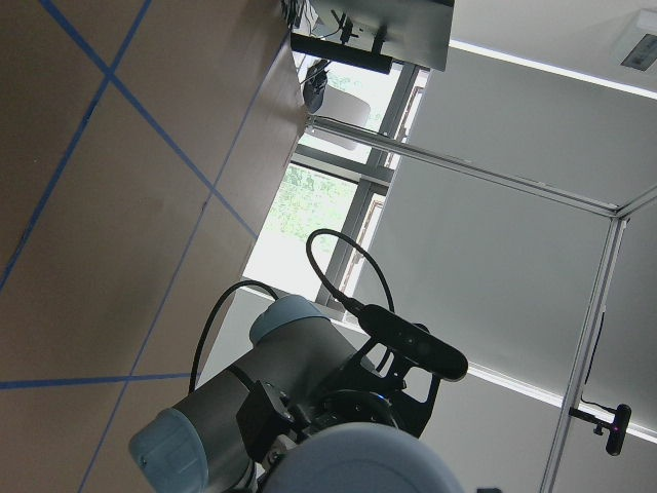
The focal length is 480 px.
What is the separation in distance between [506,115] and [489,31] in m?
0.455

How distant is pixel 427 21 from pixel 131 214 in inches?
26.21

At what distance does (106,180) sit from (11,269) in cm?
16.7

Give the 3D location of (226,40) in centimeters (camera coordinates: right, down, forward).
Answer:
(-17.6, -35.9, 82.1)

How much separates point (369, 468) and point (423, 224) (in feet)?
7.998

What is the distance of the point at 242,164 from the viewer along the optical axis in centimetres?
107.4

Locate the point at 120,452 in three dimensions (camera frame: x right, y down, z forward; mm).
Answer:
(-425, 417, 973)

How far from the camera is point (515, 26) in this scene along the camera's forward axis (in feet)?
7.969

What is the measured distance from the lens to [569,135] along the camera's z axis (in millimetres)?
2600

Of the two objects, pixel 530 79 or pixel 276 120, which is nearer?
pixel 276 120

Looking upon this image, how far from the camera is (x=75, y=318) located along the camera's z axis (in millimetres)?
685

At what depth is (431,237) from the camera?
2.557m

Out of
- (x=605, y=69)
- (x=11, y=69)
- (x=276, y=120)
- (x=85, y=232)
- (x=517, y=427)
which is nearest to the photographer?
(x=11, y=69)

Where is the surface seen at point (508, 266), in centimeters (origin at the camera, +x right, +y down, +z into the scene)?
(93.9, 9.4, 248.6)

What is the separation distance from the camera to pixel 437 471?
192 millimetres

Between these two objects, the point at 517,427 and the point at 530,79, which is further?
the point at 530,79

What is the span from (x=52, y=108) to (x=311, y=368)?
0.395m

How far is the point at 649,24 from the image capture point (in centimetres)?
205.2

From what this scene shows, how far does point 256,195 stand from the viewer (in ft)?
4.020

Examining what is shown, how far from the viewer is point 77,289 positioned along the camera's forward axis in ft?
2.191

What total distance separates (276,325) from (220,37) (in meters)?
0.537

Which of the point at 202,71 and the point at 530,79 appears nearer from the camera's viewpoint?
the point at 202,71

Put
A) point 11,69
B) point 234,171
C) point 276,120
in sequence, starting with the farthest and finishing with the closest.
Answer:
point 276,120
point 234,171
point 11,69
